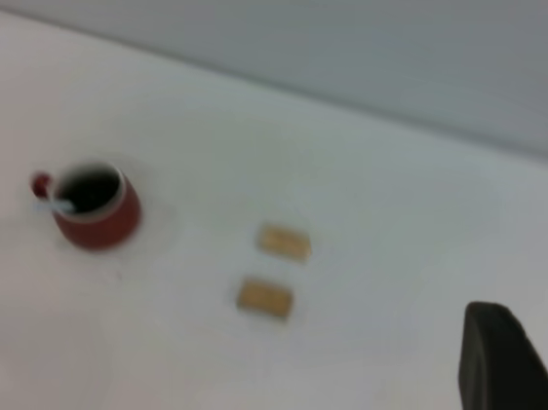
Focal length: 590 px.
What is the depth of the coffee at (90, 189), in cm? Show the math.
True span: about 6.4 cm
Edges: (69, 201), (118, 176)
Apparent span = sqrt((118 - 69)^2 + (201 - 176)^2) = 55 px
Distance = focal length * true span / apparent span = 590 * 6.4 / 55 = 68.7 cm
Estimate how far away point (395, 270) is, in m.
0.752
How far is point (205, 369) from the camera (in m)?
0.666
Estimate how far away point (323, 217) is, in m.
0.777
